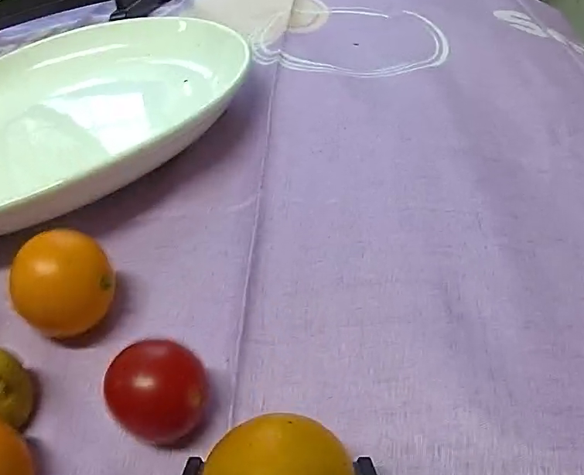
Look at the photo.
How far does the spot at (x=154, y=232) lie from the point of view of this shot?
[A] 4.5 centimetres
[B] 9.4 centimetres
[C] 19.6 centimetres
[C] 19.6 centimetres
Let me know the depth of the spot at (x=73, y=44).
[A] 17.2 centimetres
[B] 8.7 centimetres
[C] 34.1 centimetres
[C] 34.1 centimetres
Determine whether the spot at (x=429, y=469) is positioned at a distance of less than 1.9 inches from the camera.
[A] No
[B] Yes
[A] No
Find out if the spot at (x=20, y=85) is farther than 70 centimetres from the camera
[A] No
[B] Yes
[A] No
